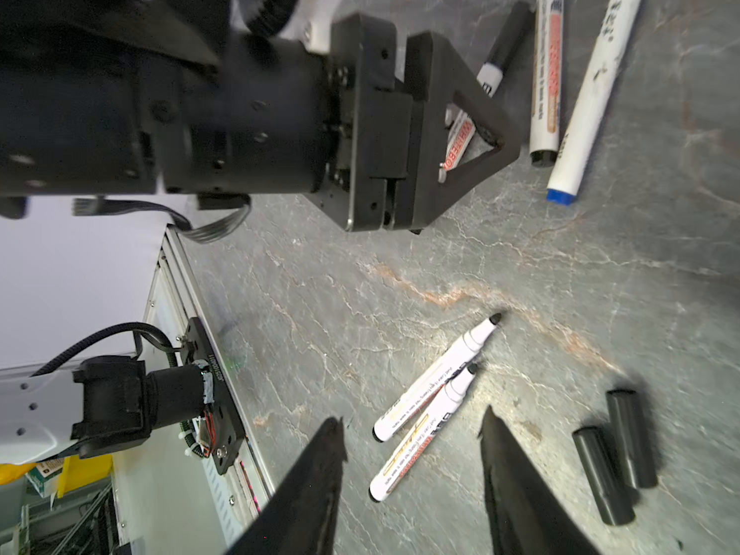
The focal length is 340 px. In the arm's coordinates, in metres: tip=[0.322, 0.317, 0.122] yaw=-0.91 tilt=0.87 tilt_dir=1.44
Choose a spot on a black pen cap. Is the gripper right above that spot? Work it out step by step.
Black pen cap: pixel (521, 17)
Going straight down, the gripper lands at: (541, 363)
Error right in the image ≈ -0.002 m
Error up in the image ≈ 0.183 m
Image right, in the arm's axes = (cos(yaw), sin(yaw)) = (cos(-0.91), sin(-0.91)) = (0.614, -0.790)
Image up, in the arm's axes = (-sin(yaw), cos(yaw)) = (0.790, 0.614)
Move = error right × image right + error up × image up = -0.002 × (0.614, -0.790) + 0.183 × (0.790, 0.614) = (0.143, 0.114) m
Goal = tip + move = (0.322, 0.317) + (0.143, 0.114) = (0.465, 0.431) m
Length of the move = √(0.143² + 0.114²) = 0.183 m
Lined up (within 0.02 m)? 0.183 ≥ 0.02, so no
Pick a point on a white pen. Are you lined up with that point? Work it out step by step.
White pen: pixel (464, 350)
Going straight down, the gripper lands at: (541, 363)
Error right in the image ≈ -0.040 m
Error up in the image ≈ 0.004 m
Image right, in the arm's axes = (cos(yaw), sin(yaw)) = (cos(-0.91), sin(-0.91)) = (0.614, -0.790)
Image up, in the arm's axes = (-sin(yaw), cos(yaw)) = (0.790, 0.614)
Move = error right × image right + error up × image up = -0.040 × (0.614, -0.790) + 0.004 × (0.790, 0.614) = (-0.021, 0.034) m
Goal = tip + move = (0.322, 0.317) + (-0.021, 0.034) = (0.301, 0.351) m
Length of the move = √((-0.021)² + 0.034²) = 0.040 m
Lined up (within 0.02 m)? 0.040 ≥ 0.02, so no
